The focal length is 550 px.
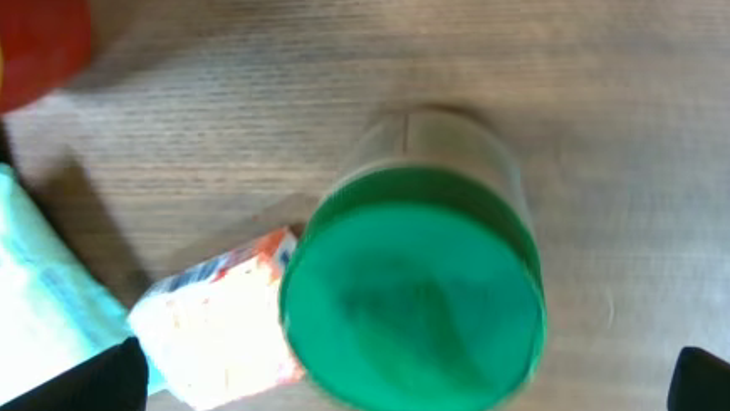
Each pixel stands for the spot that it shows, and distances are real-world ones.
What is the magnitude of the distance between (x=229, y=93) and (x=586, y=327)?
6.69 inches

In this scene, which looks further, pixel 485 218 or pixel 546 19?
pixel 546 19

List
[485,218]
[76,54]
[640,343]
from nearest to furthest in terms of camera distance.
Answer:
[485,218] → [76,54] → [640,343]

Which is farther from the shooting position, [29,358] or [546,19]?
[29,358]

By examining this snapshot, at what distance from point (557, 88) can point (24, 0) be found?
0.563 feet

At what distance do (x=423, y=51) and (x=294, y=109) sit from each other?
0.172 ft

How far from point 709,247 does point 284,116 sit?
0.168 metres

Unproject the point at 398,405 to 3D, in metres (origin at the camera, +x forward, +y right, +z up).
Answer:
(0.135, 0.008, -0.049)

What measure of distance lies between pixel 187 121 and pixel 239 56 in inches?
1.35

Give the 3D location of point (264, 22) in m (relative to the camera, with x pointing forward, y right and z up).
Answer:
(0.190, -0.035, 0.064)

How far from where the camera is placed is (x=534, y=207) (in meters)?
0.202

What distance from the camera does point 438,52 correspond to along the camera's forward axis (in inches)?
7.25

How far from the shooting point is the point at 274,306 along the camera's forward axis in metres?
0.208

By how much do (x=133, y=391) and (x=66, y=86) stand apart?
6.29 inches

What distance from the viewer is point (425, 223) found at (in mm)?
118

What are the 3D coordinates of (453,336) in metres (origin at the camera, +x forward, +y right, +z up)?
(0.126, 0.021, -0.030)

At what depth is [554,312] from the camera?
0.724ft

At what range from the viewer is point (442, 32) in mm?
181

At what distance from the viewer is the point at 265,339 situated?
0.708ft

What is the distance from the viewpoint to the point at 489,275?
120 mm

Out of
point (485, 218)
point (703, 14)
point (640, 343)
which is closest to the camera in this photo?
point (485, 218)

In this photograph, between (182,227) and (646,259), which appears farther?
(182,227)

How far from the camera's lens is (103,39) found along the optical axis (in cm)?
20.4
